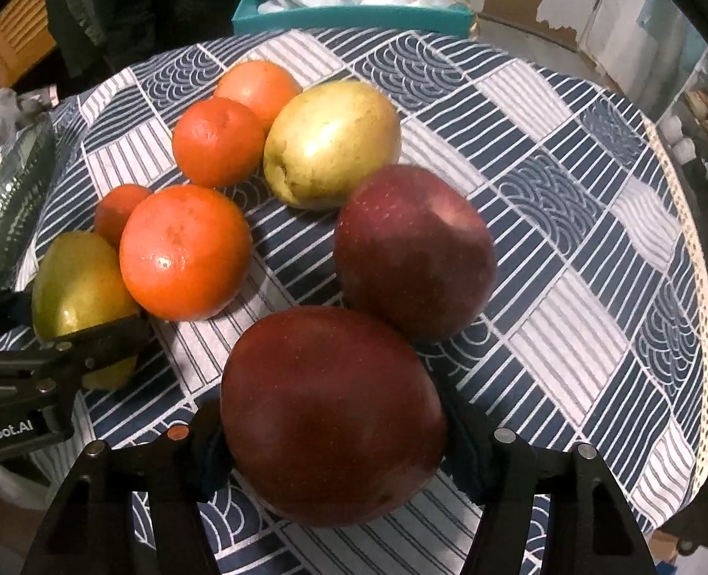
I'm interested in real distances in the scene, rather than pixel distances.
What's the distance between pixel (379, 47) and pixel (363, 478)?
28.1cm
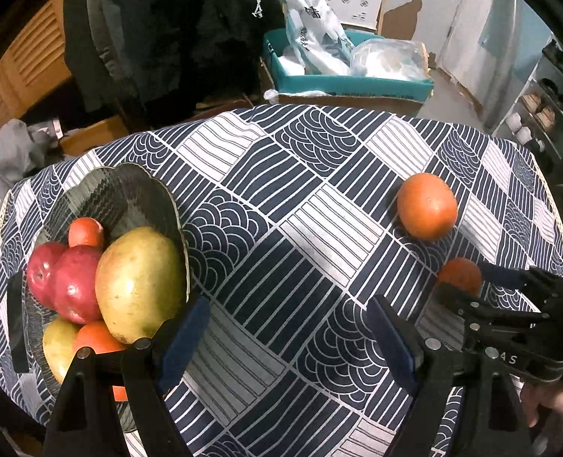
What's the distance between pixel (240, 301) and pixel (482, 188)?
33.9cm
